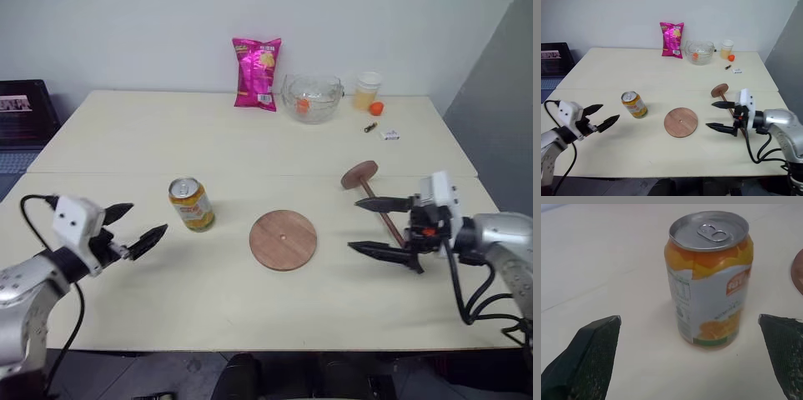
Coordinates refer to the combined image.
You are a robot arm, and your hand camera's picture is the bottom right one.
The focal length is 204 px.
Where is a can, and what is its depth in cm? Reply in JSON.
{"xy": [709, 279], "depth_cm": 12.8}
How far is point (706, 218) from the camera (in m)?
0.146
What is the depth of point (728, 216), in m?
0.143
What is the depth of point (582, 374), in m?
0.062
